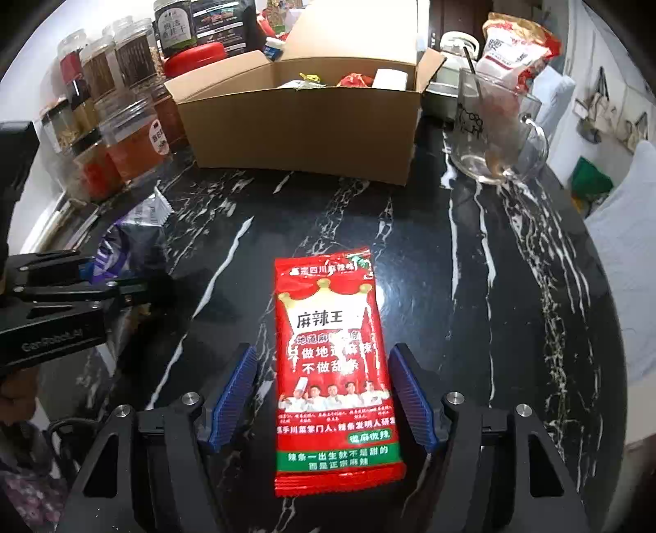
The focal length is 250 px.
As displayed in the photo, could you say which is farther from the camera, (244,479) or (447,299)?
(447,299)

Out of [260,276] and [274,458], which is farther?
[260,276]

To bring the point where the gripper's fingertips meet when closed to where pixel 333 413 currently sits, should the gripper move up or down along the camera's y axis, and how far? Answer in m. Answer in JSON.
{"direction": "down", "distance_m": 0.020}

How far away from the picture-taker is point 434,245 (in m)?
0.16

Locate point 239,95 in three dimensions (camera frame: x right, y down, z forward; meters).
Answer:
(-0.069, -0.153, 0.160)

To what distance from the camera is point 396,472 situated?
78 millimetres

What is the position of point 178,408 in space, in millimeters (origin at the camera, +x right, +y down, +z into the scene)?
(-47, 42, 64)

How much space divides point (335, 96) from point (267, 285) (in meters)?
0.14

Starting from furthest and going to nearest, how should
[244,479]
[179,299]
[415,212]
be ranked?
[415,212] → [179,299] → [244,479]

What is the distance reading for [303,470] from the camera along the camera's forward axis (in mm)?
81

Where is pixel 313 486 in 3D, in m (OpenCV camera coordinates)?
(-0.004, 0.084, 0.077)

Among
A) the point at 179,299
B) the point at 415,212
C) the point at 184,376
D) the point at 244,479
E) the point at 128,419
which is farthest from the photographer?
the point at 415,212

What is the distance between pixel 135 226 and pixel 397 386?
150mm

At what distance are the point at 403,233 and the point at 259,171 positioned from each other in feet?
0.51

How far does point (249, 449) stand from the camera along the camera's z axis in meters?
0.10

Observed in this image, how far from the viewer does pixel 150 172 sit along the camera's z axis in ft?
0.82

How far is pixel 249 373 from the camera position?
10.3 cm

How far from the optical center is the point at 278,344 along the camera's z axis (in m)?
0.12

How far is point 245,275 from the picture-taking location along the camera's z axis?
0.16 m

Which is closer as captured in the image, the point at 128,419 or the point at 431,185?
the point at 128,419

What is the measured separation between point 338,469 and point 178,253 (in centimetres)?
18.1

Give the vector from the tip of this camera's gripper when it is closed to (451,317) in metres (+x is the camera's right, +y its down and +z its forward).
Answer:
(0.074, -0.015, 0.004)

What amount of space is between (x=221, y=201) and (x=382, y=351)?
0.18m

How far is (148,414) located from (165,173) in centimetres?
30.8

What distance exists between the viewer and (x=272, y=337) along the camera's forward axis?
134 millimetres

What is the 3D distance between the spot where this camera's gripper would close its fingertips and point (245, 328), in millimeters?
47

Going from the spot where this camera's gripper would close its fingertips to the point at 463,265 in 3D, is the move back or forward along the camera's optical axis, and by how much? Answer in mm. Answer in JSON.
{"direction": "forward", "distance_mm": 24}
